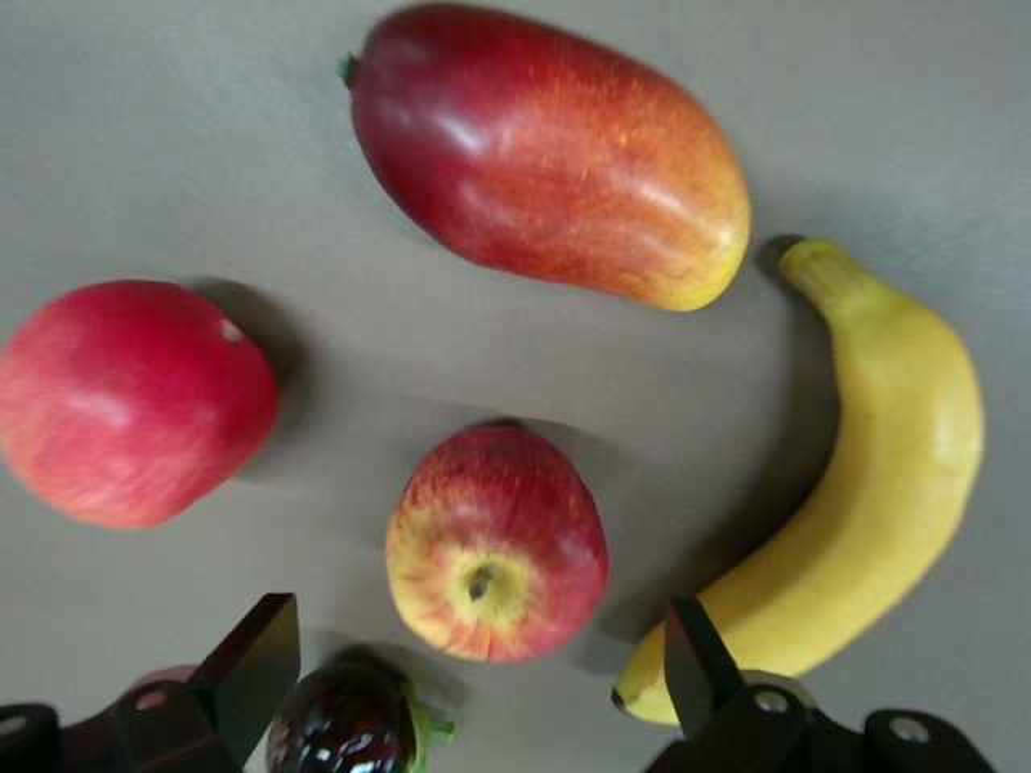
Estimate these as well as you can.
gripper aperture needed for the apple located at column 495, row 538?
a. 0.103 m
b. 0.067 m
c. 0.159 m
b
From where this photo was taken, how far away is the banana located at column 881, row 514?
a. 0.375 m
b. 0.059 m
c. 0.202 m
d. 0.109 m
c
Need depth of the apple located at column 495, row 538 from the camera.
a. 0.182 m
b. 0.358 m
a
